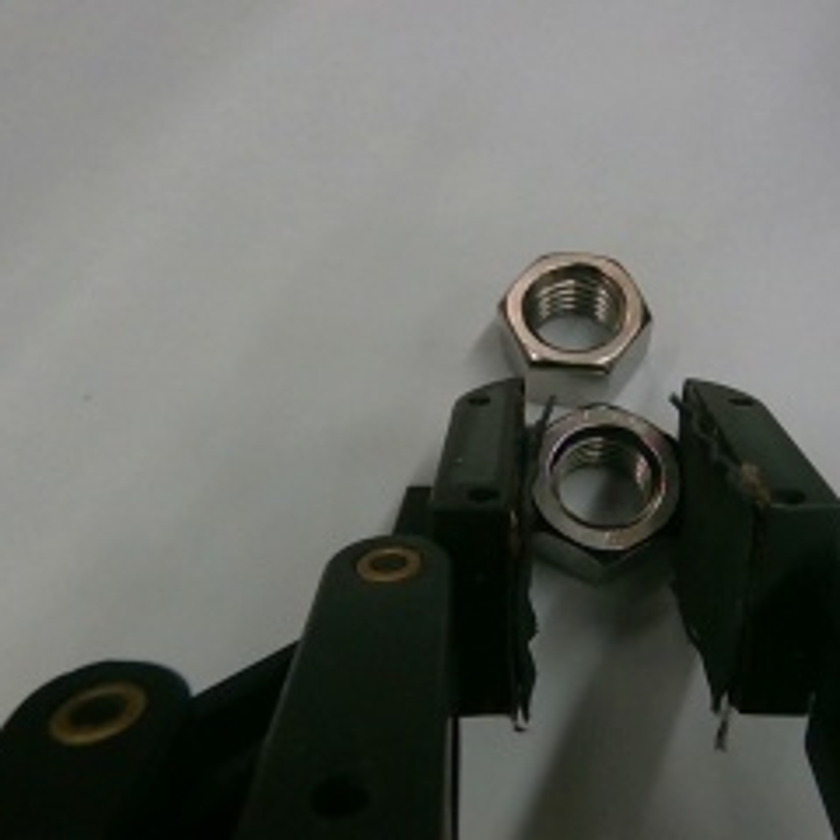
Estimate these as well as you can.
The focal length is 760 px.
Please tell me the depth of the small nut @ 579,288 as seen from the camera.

4.3 in, roughly.

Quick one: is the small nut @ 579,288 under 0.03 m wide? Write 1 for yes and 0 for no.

1

